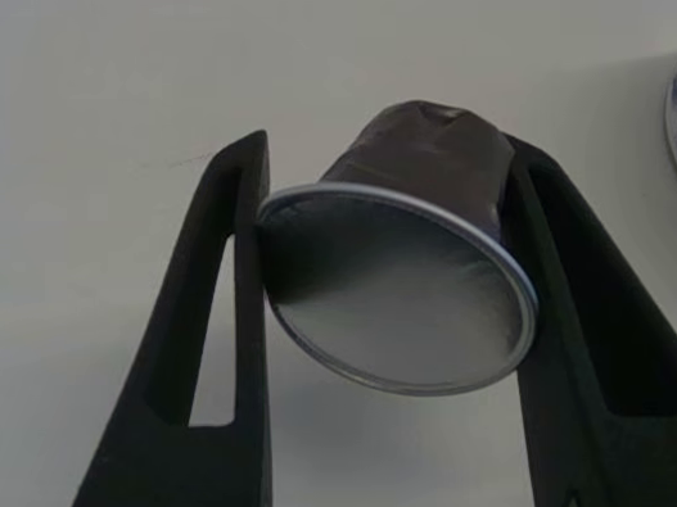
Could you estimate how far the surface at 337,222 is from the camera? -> 3.8 inches
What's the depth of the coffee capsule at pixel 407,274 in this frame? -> 3.9 inches
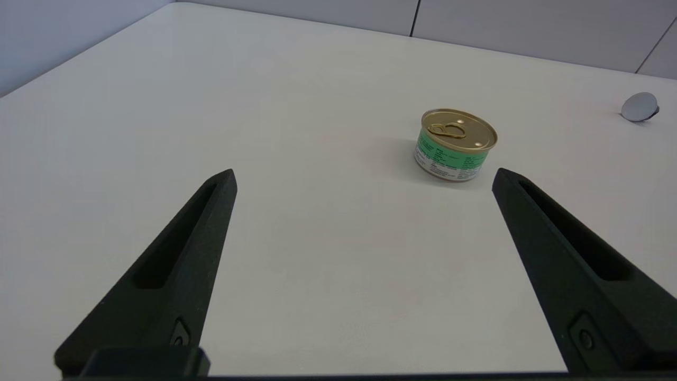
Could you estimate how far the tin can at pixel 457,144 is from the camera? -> 11.2 inches
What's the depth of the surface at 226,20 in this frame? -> 21.7 inches
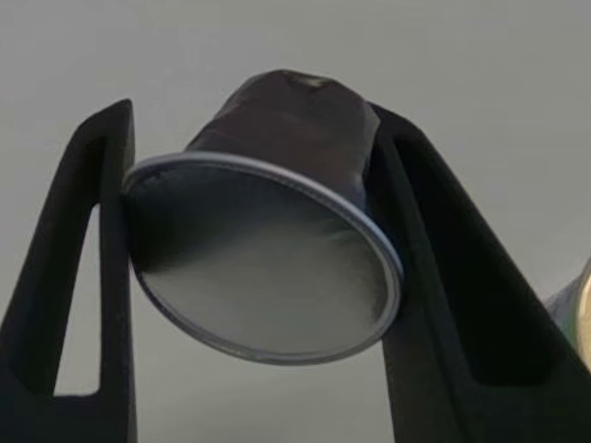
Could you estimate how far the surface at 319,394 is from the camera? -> 8.2 inches
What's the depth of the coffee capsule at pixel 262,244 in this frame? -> 4.0 inches
